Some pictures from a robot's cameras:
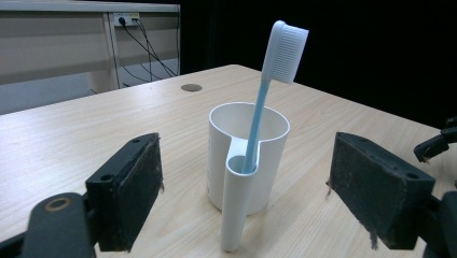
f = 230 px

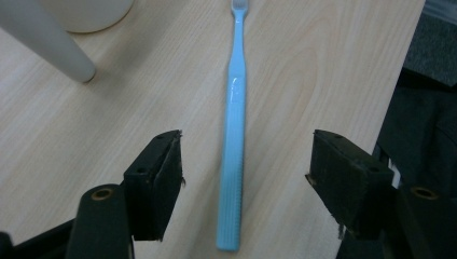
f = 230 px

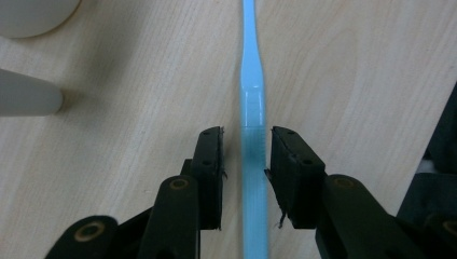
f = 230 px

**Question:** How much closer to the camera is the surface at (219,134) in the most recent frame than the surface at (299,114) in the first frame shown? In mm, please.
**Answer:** 369 mm

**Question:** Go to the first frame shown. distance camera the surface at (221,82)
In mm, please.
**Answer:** 583 mm

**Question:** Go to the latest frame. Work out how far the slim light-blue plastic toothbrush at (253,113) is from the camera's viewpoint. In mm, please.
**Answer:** 117 mm

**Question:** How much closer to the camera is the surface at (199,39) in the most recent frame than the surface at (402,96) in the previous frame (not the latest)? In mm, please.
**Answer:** 146 mm

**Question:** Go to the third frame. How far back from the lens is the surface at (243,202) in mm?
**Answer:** 114 mm

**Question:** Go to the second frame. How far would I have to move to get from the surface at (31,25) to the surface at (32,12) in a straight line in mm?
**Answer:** 6 mm

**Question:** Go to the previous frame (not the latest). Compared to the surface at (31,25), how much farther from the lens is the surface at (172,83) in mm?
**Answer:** 52 mm

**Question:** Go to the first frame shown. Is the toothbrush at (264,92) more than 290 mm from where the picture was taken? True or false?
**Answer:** False

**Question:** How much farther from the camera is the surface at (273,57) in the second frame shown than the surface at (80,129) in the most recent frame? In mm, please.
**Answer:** 44 mm

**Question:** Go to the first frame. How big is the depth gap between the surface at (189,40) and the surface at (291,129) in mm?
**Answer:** 989 mm

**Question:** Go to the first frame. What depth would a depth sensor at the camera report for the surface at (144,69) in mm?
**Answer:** 1783 mm

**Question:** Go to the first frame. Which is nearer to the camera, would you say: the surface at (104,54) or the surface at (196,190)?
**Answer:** The surface at (196,190)

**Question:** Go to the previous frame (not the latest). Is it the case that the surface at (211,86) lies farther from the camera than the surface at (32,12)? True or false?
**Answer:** True

